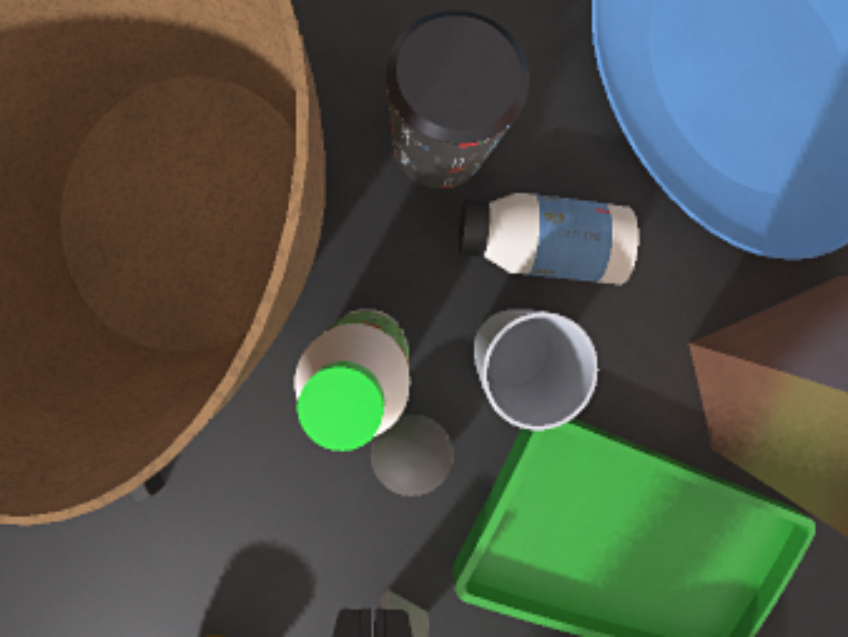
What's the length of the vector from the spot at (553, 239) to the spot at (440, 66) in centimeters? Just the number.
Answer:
12.4
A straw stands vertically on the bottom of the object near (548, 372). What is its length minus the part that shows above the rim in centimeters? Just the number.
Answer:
7.4
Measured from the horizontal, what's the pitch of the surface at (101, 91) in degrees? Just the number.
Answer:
79
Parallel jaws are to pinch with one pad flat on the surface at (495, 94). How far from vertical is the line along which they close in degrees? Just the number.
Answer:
0
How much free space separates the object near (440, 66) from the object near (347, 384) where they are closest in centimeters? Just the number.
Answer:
7.7
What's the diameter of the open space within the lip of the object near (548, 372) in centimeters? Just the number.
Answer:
5.1
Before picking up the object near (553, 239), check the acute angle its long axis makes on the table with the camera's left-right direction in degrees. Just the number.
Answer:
5
